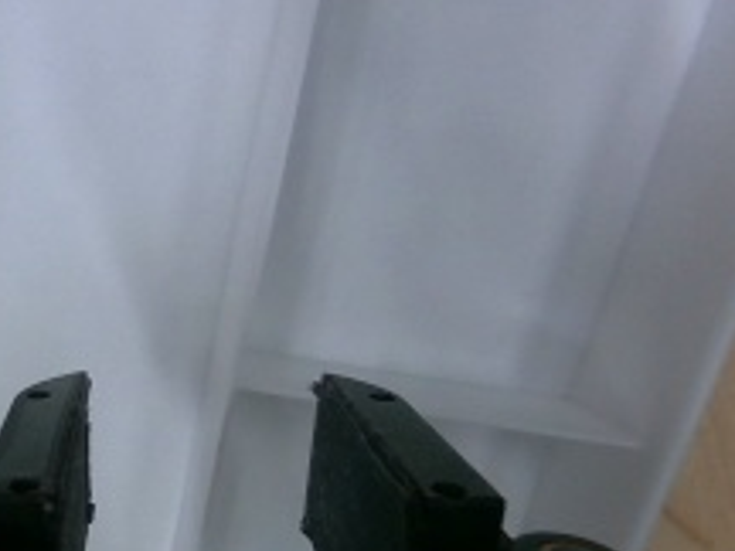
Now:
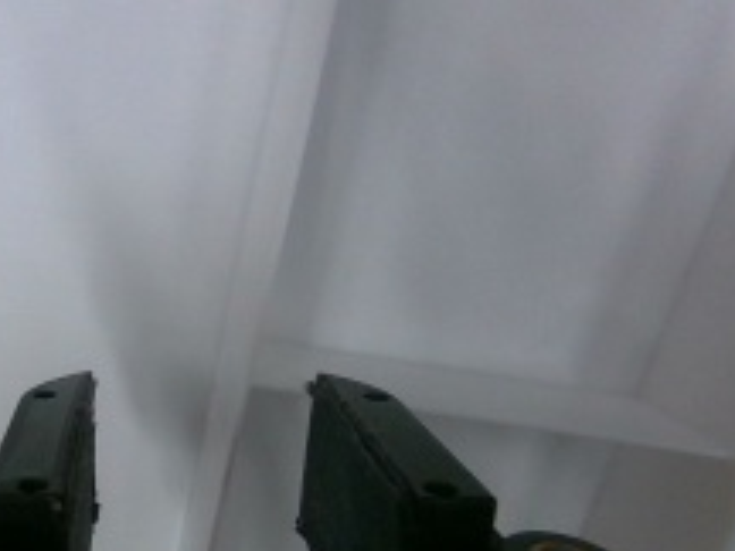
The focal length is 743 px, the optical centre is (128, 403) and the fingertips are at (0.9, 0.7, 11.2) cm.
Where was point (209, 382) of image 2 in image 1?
[202, 384]
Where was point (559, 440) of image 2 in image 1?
[504, 436]
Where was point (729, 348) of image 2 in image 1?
[642, 354]
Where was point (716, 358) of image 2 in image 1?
[631, 363]
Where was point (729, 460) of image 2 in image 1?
[637, 450]
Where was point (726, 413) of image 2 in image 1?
[637, 409]
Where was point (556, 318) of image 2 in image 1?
[499, 328]
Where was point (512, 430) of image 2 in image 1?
[464, 428]
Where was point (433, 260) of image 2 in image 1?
[395, 276]
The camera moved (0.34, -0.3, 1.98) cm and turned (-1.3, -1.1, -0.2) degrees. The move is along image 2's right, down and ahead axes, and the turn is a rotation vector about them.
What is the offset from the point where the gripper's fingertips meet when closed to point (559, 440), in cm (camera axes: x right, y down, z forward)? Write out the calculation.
In image 1: (504, 436)
Lens distortion: small
With the camera's turn undone = (504, 436) rotated by (1.3, 1.1, 0.2) degrees = (522, 421)
Shift in x = 522 − 559 = -37 px
Pixels from centre = 522 − 128 = 394 px
Depth = (focal length × move right − pixels from centre × move ahead) / shift = (743 × 0.34 − 394 × 1.98) / (-37) = (252.62 − 780.12) / (-37) = -527.5 / (-37) = 14.3 cm
Right of the camera = (x − centre x) × depth / focal length = (559 − 128) × 14.3 / 743 = 8.3 cm
Down from the camera = (y − centre y) × depth / focal length = (440 − 403) × 14.3 / 743 = 0.7 cm
From the fingertips = (right, down, depth) − fingertips = (8.3, 0.7, 14.3) − (0.9, 0.7, 11.2) = (7.4, 0.0, 3.1) cm
If I closed now, would that point be between the fingertips? no
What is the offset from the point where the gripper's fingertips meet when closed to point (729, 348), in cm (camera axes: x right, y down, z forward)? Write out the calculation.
In image 1: (642, 354)
Lens distortion: small
With the camera's turn undone = (642, 354) rotated by (1.3, 1.1, 0.2) degrees = (665, 338)
Shift in x = 665 − 729 = -64 px
Pixels from centre = 665 − 128 = 537 px
Depth = (focal length × move right − pixels from centre × move ahead) / shift = (743 × 0.34 − 537 × 1.98) / (-64) = (252.62 − 1063.26) / (-64) = -810.64 / (-64) = 12.7 cm
Right of the camera = (x − centre x) × depth / focal length = (729 − 128) × 12.7 / 743 = 10.3 cm
Down from the camera = (y − centre y) × depth / focal length = (348 − 403) × 12.7 / 743 = -0.9 cm
From the fingertips = (right, down, depth) − fingertips = (10.3, -0.9, 12.7) − (0.9, 0.7, 11.2) = (9.4, -1.6, 1.5) cm
If I closed now, would that point be between the fingertips? no
